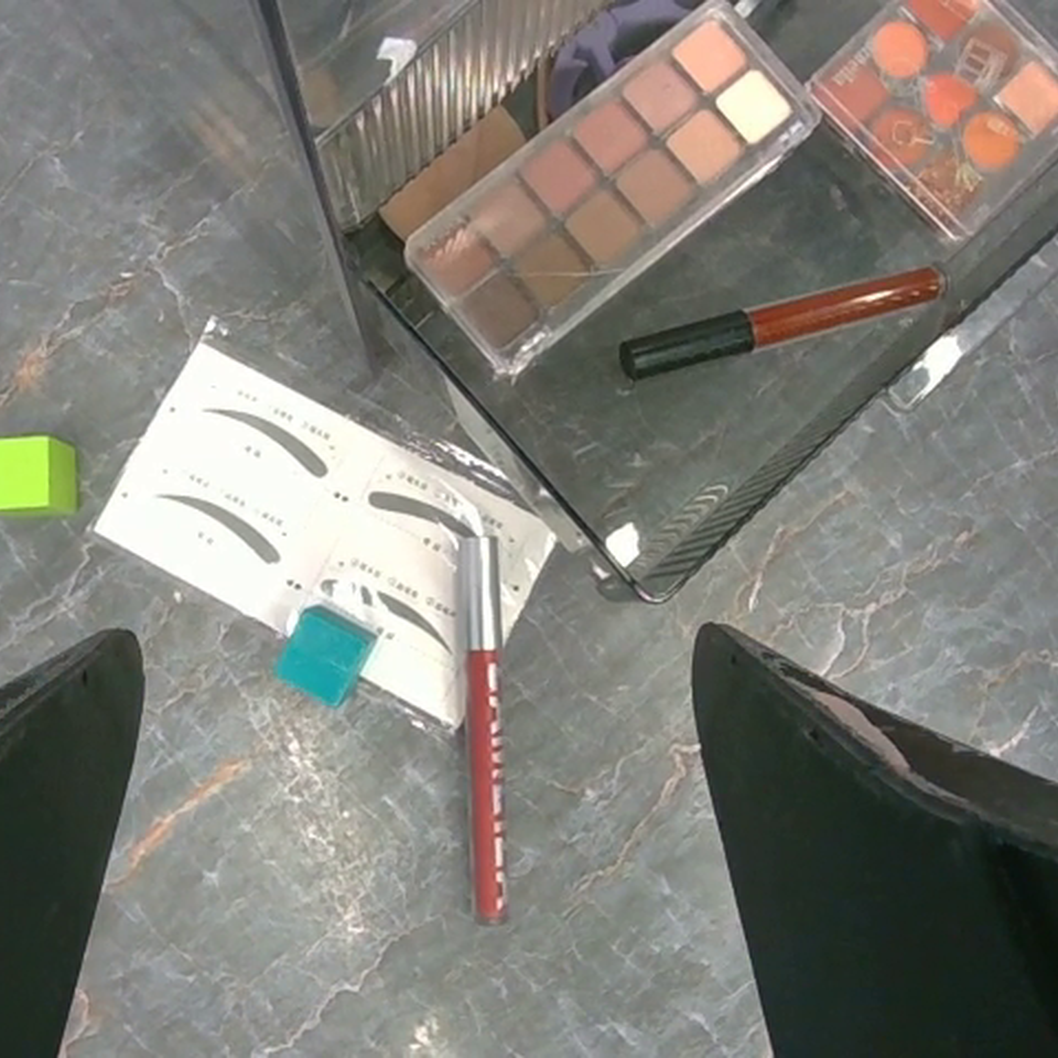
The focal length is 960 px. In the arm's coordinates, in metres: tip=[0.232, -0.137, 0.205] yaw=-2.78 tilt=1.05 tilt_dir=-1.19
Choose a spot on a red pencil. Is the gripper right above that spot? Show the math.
Red pencil: at (483, 750)
Spot straight below the gripper: (438, 672)
Error right in the image ≈ 0.015 m
Error up in the image ≈ -0.027 m
Image right, in the arm's axes = (cos(yaw), sin(yaw)) = (cos(-2.78), sin(-2.78)) = (-0.935, -0.354)
Image up, in the arm's axes = (-sin(yaw), cos(yaw)) = (0.354, -0.935)
Move = error right × image right + error up × image up = 0.015 × (-0.935, -0.354) + (-0.027) × (0.354, -0.935) = (-0.024, 0.020) m
Goal = tip + move = (0.232, -0.137) + (-0.024, 0.020) = (0.208, -0.117) m
Distance to move = √((-0.024)² + 0.020²) = 0.031 m
Lined up (within 0.02 m)? 0.031 ≥ 0.02, so no
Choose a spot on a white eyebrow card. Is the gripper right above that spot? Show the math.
White eyebrow card: at (270, 474)
Spot straight below the gripper: (438, 672)
Error right in the image ≈ -0.060 m
Error up in the image ≈ 0.072 m
Image right, in the arm's axes = (cos(yaw), sin(yaw)) = (cos(-2.78), sin(-2.78)) = (-0.935, -0.354)
Image up, in the arm's axes = (-sin(yaw), cos(yaw)) = (0.354, -0.935)
Move = error right × image right + error up × image up = -0.060 × (-0.935, -0.354) + 0.072 × (0.354, -0.935) = (0.082, -0.046) m
Goal = tip + move = (0.232, -0.137) + (0.082, -0.046) = (0.314, -0.183) m
Distance to move = √(0.082² + (-0.046)²) = 0.094 m
Lined up (within 0.02 m)? 0.094 ≥ 0.02, so no
